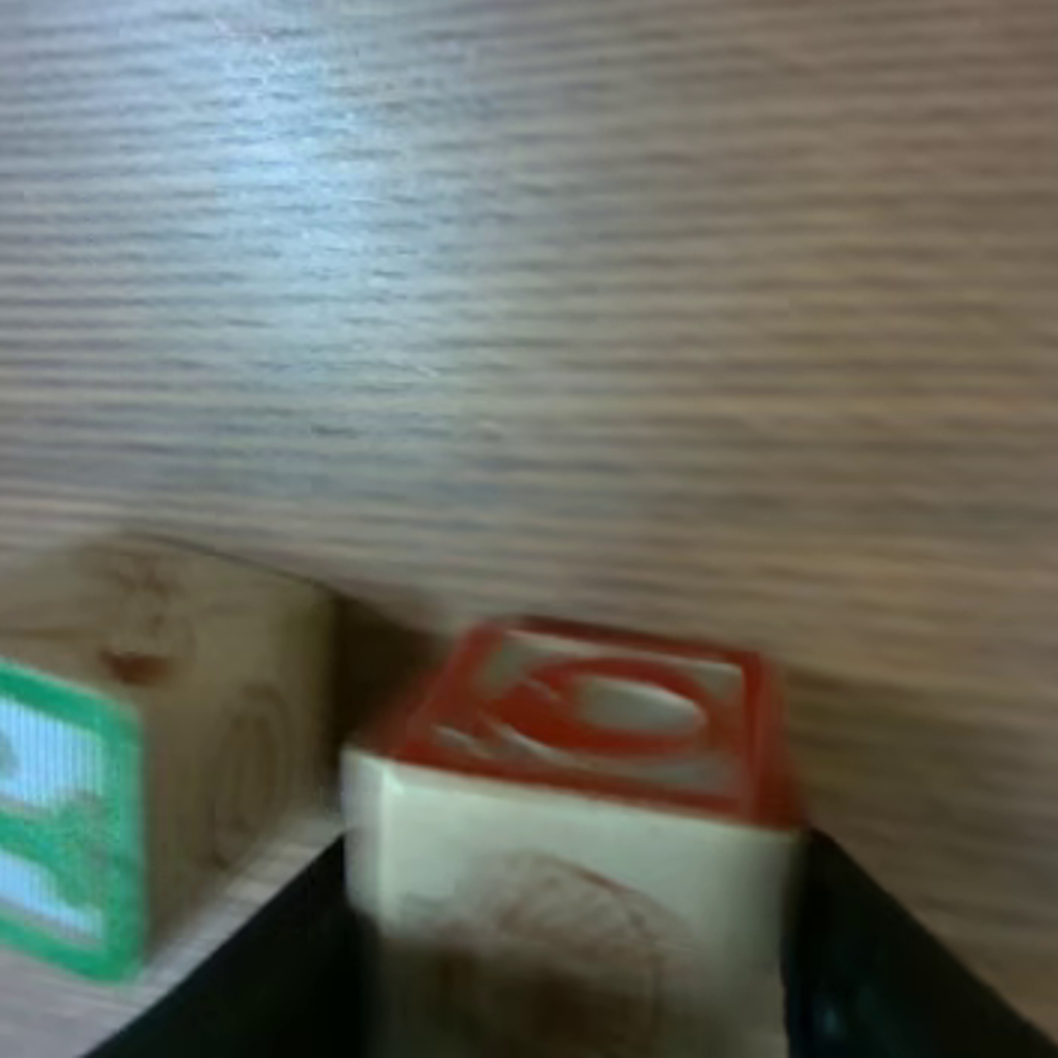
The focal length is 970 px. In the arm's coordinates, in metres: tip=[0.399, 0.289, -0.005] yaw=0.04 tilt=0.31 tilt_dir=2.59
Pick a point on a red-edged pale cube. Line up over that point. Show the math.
Red-edged pale cube: at (569, 790)
Spot straight below the gripper: (586, 873)
Offset right in the image: about 0.005 m
Offset up in the image: about 0.021 m
Image right, in the arm's axes = (cos(yaw), sin(yaw)) = (cos(0.04), sin(0.04)) = (0.999, 0.040)
Image up, in the arm's axes = (-sin(yaw), cos(yaw)) = (-0.040, 0.999)
Move = offset right * image right + offset up * image up = 0.005 * (0.999, 0.040) + 0.021 * (-0.040, 0.999) = (0.004, 0.021) m
Target = tip + move = (0.399, 0.289) + (0.004, 0.021) = (0.403, 0.310) m
Length of the move = sqrt(0.004^2 + 0.021^2) = 0.021 m
Lined up before moving (within 0.02 m)? 0.021 >= 0.02, so no
